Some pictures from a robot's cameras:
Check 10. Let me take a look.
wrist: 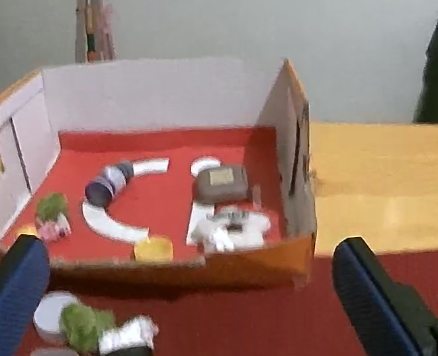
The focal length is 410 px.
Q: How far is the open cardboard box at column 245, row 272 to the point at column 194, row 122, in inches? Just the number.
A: 8.0
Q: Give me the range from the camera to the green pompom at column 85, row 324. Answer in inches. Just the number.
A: 9.6
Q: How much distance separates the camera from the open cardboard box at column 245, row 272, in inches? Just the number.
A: 11.0
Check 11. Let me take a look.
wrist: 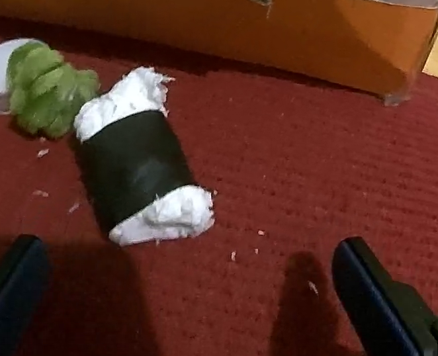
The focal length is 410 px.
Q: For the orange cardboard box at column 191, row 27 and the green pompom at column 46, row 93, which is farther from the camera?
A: orange cardboard box
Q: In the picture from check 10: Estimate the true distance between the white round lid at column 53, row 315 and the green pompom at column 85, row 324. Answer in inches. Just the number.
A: 1.4
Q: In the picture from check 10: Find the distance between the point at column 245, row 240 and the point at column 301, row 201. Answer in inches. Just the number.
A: 2.1
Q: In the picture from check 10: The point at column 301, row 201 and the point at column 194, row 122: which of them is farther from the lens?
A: point at column 194, row 122
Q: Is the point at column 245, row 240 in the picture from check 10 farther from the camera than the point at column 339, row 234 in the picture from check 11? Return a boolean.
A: true
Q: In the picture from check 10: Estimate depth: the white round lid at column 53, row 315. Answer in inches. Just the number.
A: 10.3
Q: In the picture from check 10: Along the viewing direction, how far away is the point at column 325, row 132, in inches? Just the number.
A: 19.6
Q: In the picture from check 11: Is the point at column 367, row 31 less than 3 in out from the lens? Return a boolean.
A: false
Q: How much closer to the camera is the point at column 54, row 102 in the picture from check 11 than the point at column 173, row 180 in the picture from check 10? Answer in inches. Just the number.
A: 10.9
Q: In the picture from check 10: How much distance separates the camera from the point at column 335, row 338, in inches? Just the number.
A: 9.9
